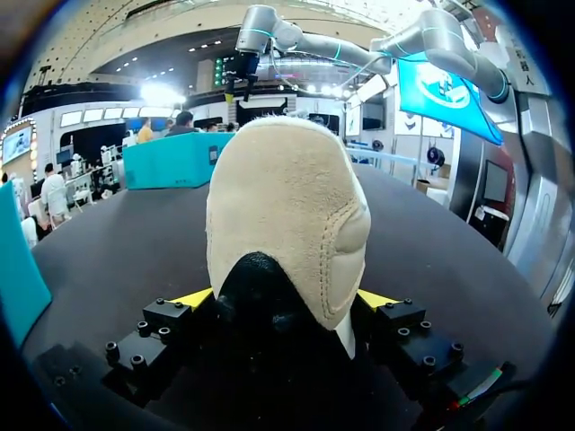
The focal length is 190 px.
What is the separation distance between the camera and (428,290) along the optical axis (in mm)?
135

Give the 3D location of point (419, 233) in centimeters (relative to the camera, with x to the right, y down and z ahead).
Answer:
(20.7, 2.0, 24.1)

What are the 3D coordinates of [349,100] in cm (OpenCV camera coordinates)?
(219.4, -410.2, 527.7)

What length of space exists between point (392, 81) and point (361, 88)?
151.1 centimetres

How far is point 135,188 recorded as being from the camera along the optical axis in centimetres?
45.1

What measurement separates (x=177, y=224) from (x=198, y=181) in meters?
0.222

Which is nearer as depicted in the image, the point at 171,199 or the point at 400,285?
the point at 400,285

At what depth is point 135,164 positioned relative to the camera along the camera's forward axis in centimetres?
41.7

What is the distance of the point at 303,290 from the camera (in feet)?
0.199

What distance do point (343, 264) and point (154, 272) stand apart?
18.1 centimetres

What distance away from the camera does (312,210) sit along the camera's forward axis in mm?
60

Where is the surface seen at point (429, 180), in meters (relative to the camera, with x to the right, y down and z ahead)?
(1.573, -0.432, 1.619)

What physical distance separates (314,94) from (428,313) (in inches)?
275.21

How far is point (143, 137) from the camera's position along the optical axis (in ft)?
10.292

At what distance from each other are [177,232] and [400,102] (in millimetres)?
1508

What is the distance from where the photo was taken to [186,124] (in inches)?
64.65

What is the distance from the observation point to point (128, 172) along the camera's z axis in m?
0.429

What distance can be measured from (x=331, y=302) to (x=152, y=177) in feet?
1.831

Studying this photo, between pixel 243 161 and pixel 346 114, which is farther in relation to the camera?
pixel 346 114

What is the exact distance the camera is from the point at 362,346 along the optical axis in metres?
0.086

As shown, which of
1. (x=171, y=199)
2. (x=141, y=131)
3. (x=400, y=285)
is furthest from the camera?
(x=141, y=131)

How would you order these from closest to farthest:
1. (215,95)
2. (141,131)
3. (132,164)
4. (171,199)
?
(171,199)
(132,164)
(141,131)
(215,95)

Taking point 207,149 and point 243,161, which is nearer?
point 243,161
